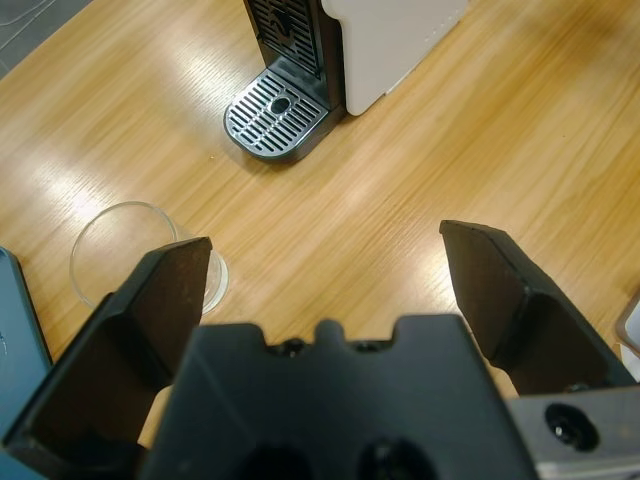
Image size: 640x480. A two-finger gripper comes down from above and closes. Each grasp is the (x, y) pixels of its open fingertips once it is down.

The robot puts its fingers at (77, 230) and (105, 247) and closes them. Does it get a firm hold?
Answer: Yes

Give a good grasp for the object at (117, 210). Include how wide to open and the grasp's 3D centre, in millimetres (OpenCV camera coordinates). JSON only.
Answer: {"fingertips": [[77, 230], [106, 246]], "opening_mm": 39, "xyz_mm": [-222, -20, 279]}

